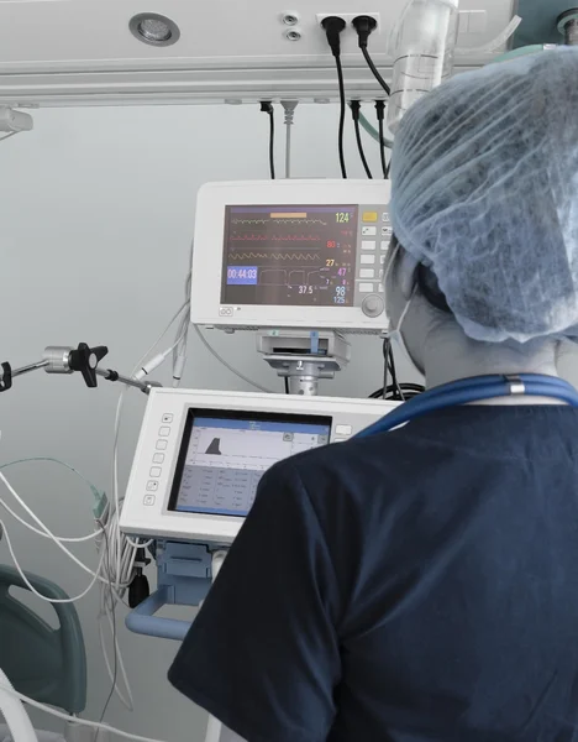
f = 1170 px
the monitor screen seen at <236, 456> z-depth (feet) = 5.5
